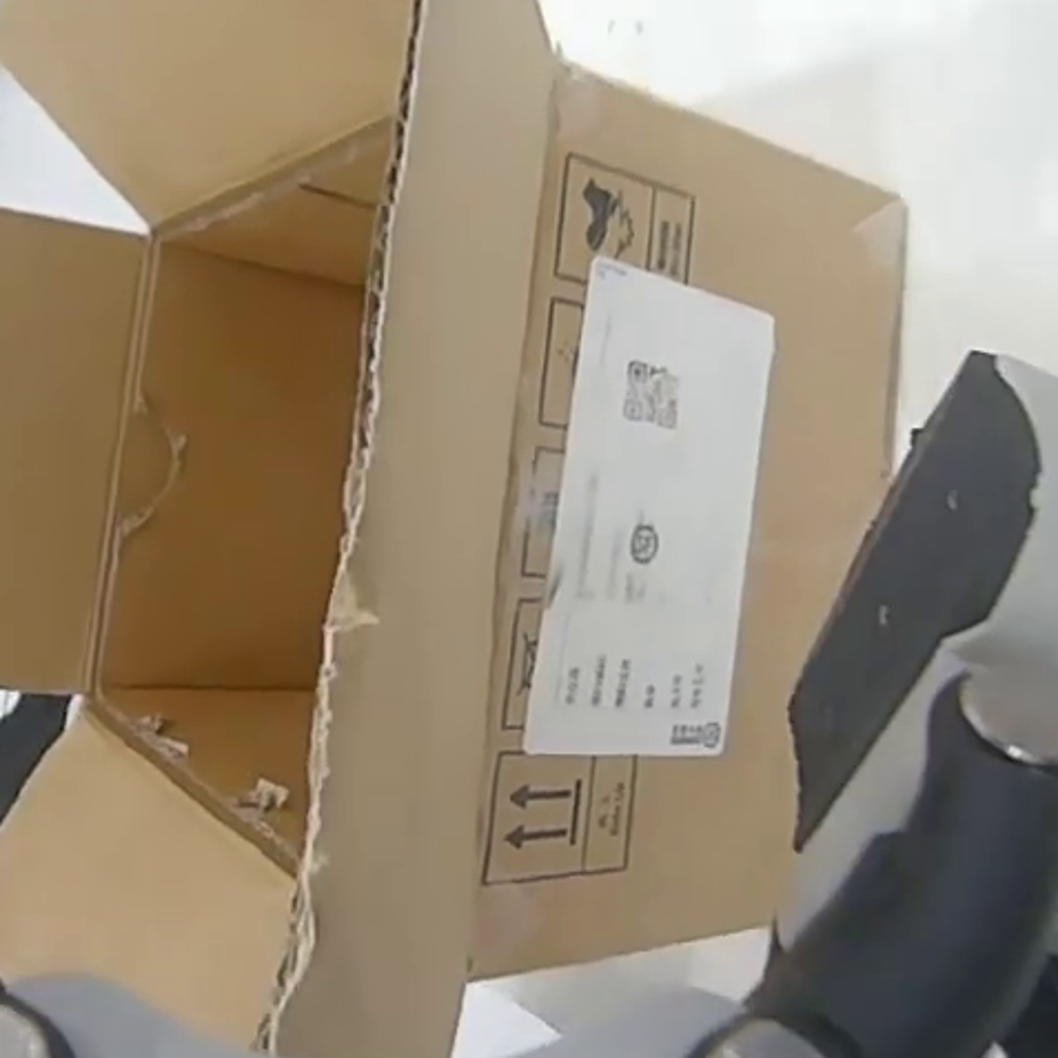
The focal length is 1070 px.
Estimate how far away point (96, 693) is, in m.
0.511
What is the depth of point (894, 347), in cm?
33.9
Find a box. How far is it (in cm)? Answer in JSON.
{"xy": [227, 471], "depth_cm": 53.9}
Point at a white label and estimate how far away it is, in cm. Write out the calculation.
Position in the image: (650, 535)
Endpoints: (623, 753), (678, 282)
Size in pixels = √((678 − 623)² + (753 − 282)²) = 474 px
Real size ≈ 12.7 cm
Depth = focal length × real size / size in pixels = 1070 × 12.7 / 474 = 28.7 cm
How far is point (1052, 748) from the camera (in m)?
0.072
